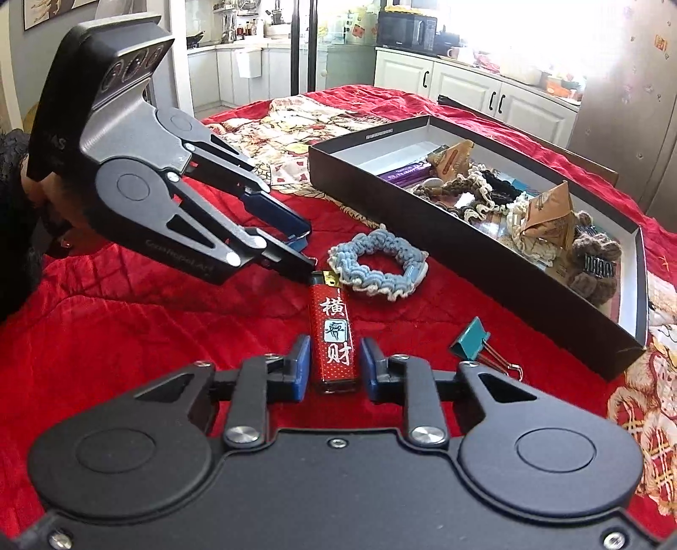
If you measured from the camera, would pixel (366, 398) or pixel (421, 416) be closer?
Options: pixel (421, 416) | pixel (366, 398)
pixel (421, 416)
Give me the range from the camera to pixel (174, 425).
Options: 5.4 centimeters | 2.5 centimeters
5.4 centimeters
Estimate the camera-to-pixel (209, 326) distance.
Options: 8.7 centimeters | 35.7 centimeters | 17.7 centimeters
17.7 centimeters
